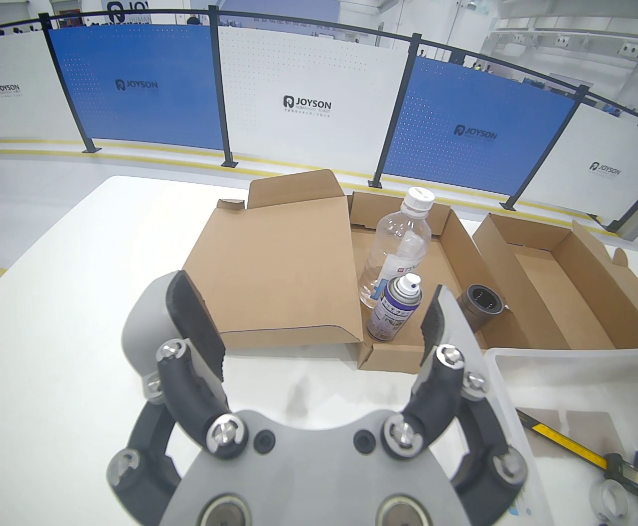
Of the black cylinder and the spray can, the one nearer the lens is the spray can.
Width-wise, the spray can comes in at 4 centimetres.
